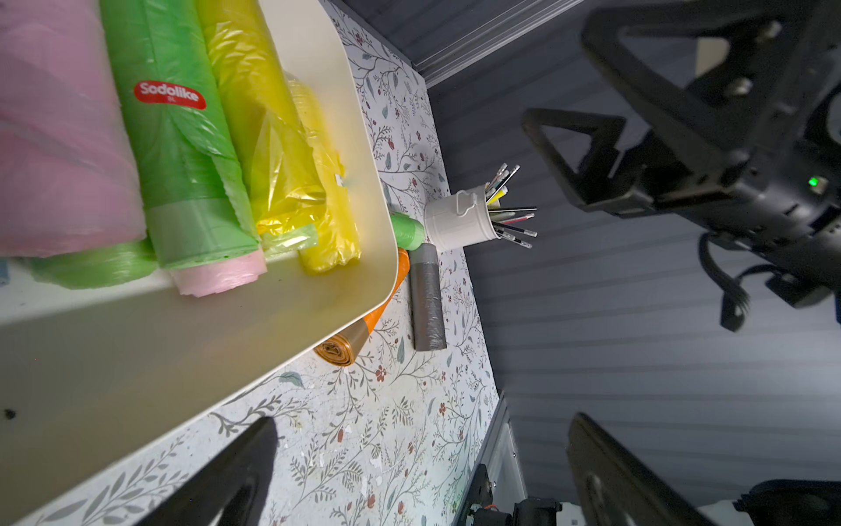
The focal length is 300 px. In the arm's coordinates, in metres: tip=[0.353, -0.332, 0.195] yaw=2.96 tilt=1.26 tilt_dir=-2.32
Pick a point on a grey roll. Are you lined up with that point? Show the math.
Grey roll: at (425, 278)
Spot straight below the gripper: (167, 425)
Error right in the picture ≈ 0.243 m
Error up in the picture ≈ 0.172 m
Picture right, in the arm's axes = (cos(yaw), sin(yaw)) = (cos(2.96), sin(2.96)) = (-0.984, 0.181)
Picture up, in the arm's axes = (-sin(yaw), cos(yaw)) = (-0.181, -0.984)
Move = error right × picture right + error up × picture up = 0.243 × (-0.984, 0.181) + 0.172 × (-0.181, -0.984) = (-0.270, -0.125) m
New position = tip + move = (0.353, -0.332) + (-0.270, -0.125) = (0.083, -0.457) m
Length of the move = √((-0.270)² + (-0.125)²) = 0.298 m
Lined up (within 0.02 m)? 0.298 ≥ 0.02, so no
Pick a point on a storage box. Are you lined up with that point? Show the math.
Storage box: at (121, 360)
Spot straight below the gripper: (167, 425)
Error right in the picture ≈ -0.034 m
Error up in the picture ≈ 0.030 m
Picture right, in the arm's axes = (cos(yaw), sin(yaw)) = (cos(2.96), sin(2.96)) = (-0.984, 0.181)
Picture up, in the arm's axes = (-sin(yaw), cos(yaw)) = (-0.181, -0.984)
Move = error right × picture right + error up × picture up = -0.034 × (-0.984, 0.181) + 0.030 × (-0.181, -0.984) = (0.028, -0.036) m
New position = tip + move = (0.353, -0.332) + (0.028, -0.036) = (0.381, -0.368) m
Length of the move = √(0.028² + (-0.036)²) = 0.046 m
Lined up (within 0.02 m)? 0.046 ≥ 0.02, so no
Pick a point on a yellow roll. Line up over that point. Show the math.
Yellow roll: at (284, 187)
Spot straight below the gripper: (167, 425)
Error right in the picture ≈ -0.018 m (measured parallel to the ground, though from here the point appears right of the landing spot)
Error up in the picture ≈ 0.115 m
Picture right, in the arm's axes = (cos(yaw), sin(yaw)) = (cos(2.96), sin(2.96)) = (-0.984, 0.181)
Picture up, in the arm's axes = (-sin(yaw), cos(yaw)) = (-0.181, -0.984)
Move = error right × picture right + error up × picture up = -0.018 × (-0.984, 0.181) + 0.115 × (-0.181, -0.984) = (-0.003, -0.116) m
New position = tip + move = (0.353, -0.332) + (-0.003, -0.116) = (0.350, -0.448) m
Length of the move = √((-0.003)² + (-0.116)²) = 0.116 m
Lined up before the move (within 0.02 m)? 0.116 ≥ 0.02, so no
